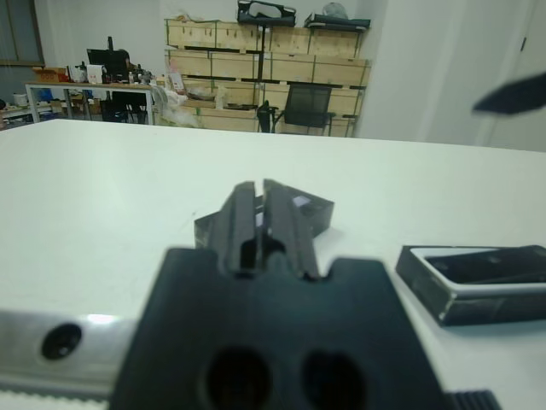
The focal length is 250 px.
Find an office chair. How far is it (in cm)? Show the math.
Position in the image: (306, 106)
Edge pixels: (295, 124), (297, 85)
Apparent size = sqrt((297 - 295)^2 + (124 - 85)^2) = 39 px
Actual size ≈ 33.5 cm
Depth = focal length * actual size / apparent size = 250 * 33.5 / 39 = 214.7 cm
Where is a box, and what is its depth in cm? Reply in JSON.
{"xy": [444, 295], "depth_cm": 13.7}
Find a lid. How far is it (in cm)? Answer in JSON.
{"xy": [311, 209], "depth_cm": 21.0}
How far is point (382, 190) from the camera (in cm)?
33.3
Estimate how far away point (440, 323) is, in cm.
13.9
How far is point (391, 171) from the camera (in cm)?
41.2
